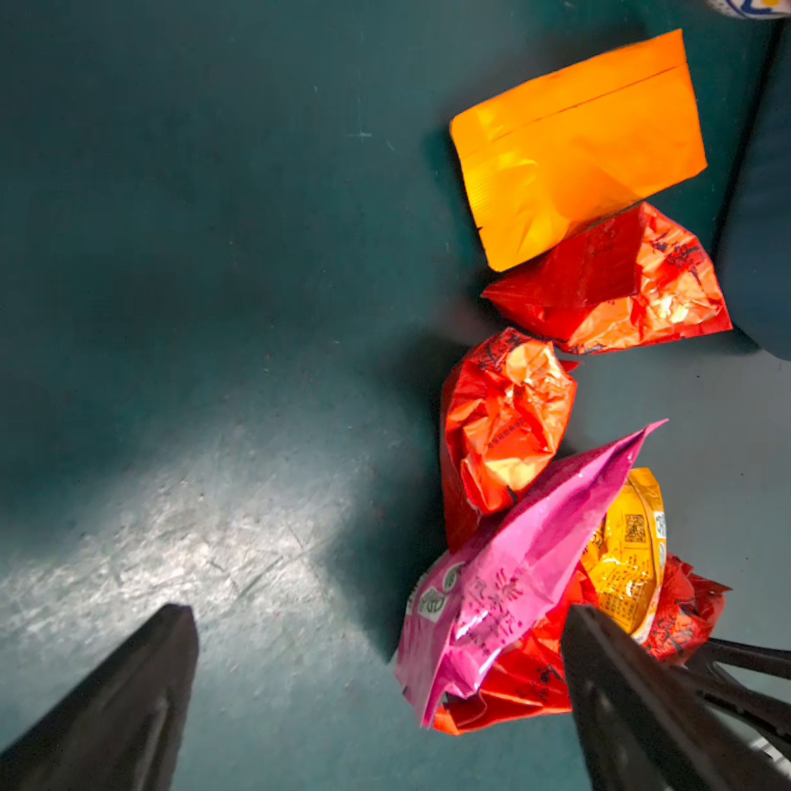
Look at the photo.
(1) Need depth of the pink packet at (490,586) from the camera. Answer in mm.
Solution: 150
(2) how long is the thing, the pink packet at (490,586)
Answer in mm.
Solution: 122
